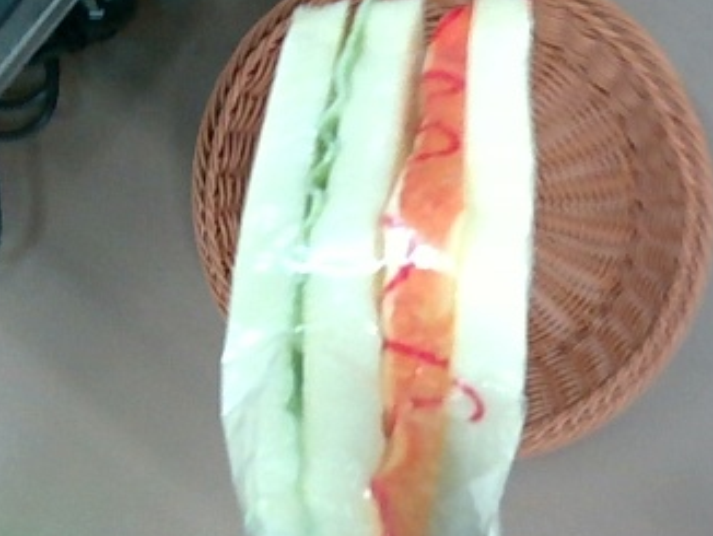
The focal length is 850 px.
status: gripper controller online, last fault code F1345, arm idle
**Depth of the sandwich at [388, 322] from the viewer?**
13.2 centimeters

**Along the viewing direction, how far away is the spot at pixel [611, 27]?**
41.2 centimeters

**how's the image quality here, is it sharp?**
it's fairly soft and grainy, with some bright glare in the middle.

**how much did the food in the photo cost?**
i can't tell the price from a photo.

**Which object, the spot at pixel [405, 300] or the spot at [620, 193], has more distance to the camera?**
the spot at [620, 193]

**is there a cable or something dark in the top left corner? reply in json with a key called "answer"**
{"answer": "yes"}

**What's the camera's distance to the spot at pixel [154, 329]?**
60.3 centimeters

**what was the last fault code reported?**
the last fault code was F1345.

